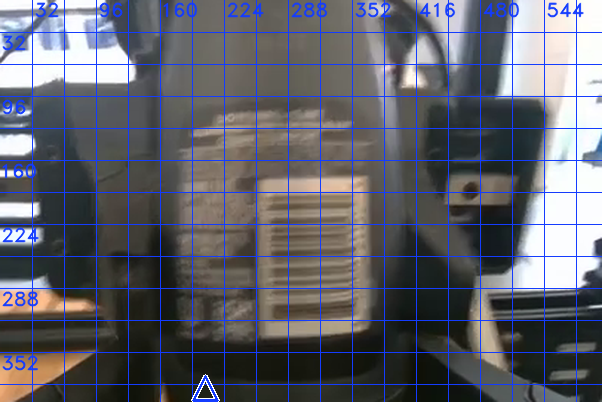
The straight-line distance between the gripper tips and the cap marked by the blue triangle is 4.1 cm.
